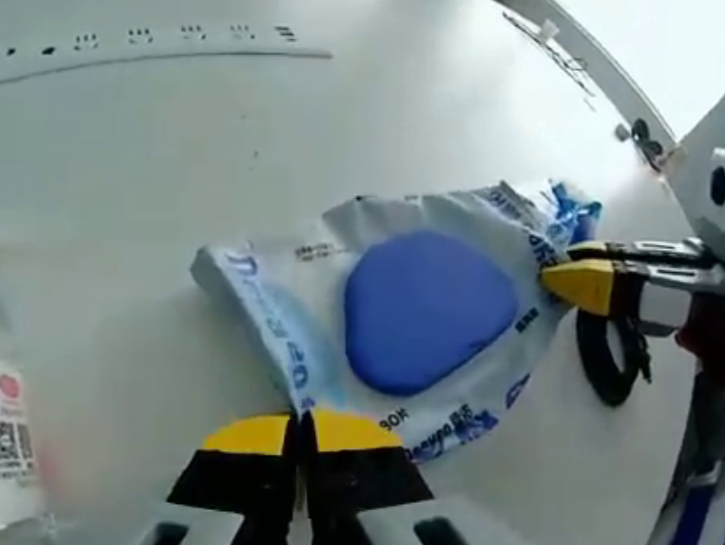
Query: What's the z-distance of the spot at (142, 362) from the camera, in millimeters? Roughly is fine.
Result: 122
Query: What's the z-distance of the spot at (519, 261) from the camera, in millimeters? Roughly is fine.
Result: 218
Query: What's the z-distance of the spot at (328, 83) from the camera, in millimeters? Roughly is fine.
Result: 258
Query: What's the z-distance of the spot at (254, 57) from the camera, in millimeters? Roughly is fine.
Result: 237
